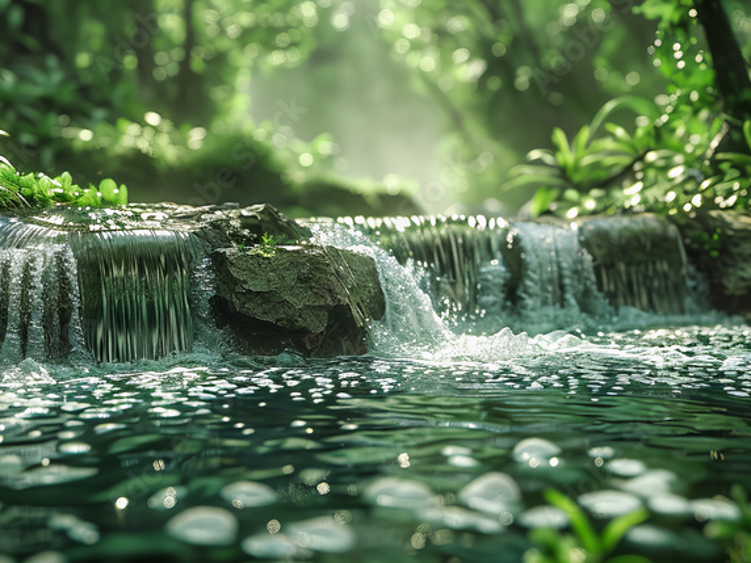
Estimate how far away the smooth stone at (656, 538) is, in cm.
195.2
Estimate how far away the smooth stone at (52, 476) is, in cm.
253.5
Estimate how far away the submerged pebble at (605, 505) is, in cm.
217.6
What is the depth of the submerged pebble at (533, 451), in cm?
278.3
